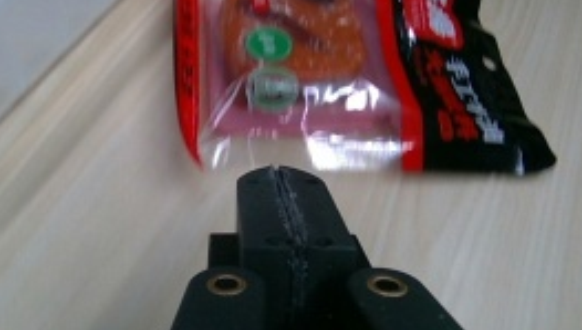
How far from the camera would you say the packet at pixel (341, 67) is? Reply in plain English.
Its depth is about 7.2 inches.
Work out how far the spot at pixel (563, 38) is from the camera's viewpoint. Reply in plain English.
I'd estimate 9.8 inches.
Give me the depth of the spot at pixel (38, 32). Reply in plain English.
I'd say 6.3 inches.
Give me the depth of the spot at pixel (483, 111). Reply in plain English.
Roughly 8.0 inches from the viewpoint.
